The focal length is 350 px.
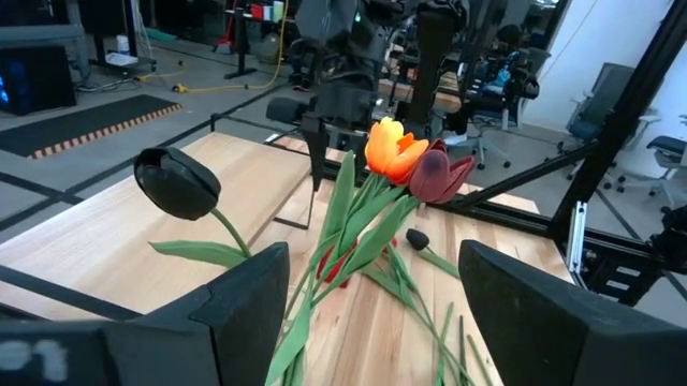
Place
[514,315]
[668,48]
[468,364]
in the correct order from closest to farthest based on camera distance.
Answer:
[514,315], [468,364], [668,48]

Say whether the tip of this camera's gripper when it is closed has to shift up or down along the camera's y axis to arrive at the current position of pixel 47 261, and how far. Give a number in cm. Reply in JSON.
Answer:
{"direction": "down", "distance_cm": 3.9}

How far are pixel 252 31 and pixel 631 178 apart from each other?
4.560 meters

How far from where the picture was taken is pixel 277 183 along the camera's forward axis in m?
0.497

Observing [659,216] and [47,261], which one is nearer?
[47,261]

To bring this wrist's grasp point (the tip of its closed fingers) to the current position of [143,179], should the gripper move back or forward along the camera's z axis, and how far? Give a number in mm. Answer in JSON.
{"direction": "forward", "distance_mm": 53}

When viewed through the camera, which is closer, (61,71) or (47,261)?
(47,261)

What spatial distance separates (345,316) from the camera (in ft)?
1.639

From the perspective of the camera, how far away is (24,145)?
2203 millimetres

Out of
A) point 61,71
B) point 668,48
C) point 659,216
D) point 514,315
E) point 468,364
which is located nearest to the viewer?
point 514,315

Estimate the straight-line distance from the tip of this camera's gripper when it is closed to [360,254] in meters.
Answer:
0.169

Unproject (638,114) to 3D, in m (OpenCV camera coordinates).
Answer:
(0.542, -0.152, 0.636)

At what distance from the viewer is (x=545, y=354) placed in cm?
6.8

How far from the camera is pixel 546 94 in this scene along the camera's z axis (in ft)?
12.717

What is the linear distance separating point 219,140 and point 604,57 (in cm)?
435.8

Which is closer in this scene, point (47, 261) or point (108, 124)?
point (47, 261)

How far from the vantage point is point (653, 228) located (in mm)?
2779

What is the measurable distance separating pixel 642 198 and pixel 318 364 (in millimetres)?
4043

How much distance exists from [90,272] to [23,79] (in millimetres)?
3084

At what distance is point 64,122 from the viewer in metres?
2.551

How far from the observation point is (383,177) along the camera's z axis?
0.288m

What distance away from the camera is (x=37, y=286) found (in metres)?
0.283

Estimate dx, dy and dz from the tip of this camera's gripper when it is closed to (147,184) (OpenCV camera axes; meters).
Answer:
(-0.104, -0.024, 0.054)

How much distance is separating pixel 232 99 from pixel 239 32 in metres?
1.128

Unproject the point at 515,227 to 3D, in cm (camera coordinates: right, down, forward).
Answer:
(39.4, 7.3, 80.1)

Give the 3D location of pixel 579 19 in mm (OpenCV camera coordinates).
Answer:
(2399, -1815, 3530)

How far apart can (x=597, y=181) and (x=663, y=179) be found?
349.1 centimetres
